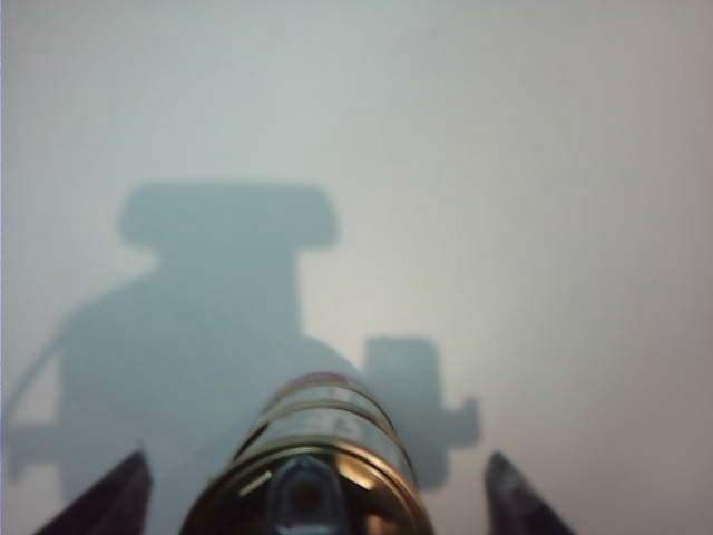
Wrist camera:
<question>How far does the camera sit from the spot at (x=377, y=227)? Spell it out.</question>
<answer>Two hundred sixteen millimetres</answer>
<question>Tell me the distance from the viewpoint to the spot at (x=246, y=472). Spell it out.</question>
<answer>One hundred two millimetres</answer>
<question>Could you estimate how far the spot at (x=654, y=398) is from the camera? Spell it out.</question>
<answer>Two hundred twenty-four millimetres</answer>
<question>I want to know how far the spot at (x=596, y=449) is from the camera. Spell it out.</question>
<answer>Two hundred twenty millimetres</answer>
